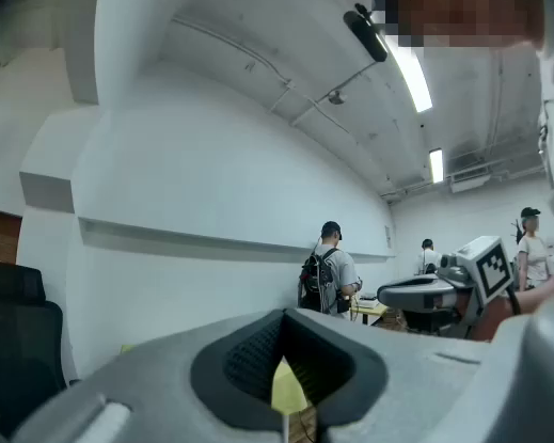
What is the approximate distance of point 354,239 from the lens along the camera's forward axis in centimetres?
230.4

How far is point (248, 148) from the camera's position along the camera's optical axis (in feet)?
4.755

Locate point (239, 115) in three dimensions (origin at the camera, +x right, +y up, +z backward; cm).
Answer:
(-38.3, 108.0, -148.3)

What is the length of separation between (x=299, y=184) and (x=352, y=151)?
1393 mm

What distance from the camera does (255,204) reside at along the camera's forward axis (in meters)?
1.353

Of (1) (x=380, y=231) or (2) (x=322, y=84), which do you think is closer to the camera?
(2) (x=322, y=84)

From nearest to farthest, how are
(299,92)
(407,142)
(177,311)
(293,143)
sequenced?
(177,311), (299,92), (293,143), (407,142)

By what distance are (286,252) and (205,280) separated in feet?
2.731

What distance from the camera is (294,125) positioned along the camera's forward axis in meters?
1.985

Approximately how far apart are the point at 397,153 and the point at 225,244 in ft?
10.913

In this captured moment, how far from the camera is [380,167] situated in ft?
8.516

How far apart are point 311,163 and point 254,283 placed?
1.603 metres

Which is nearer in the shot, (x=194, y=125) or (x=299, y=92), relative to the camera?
(x=194, y=125)

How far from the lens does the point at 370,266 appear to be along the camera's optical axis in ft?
9.014

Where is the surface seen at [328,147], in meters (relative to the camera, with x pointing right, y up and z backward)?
(0.808, 1.191, -2.409)

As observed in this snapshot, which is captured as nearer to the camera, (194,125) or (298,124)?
(194,125)

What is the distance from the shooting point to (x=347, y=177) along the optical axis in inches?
104.00

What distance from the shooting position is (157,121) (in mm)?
974

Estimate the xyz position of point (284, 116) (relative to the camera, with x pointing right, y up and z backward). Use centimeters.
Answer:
(8.8, 137.0, -192.3)

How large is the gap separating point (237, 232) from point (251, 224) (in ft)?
0.455

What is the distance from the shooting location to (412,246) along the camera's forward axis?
3.448 meters

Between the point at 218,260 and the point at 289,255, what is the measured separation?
745mm

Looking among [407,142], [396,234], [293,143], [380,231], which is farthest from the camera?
[396,234]
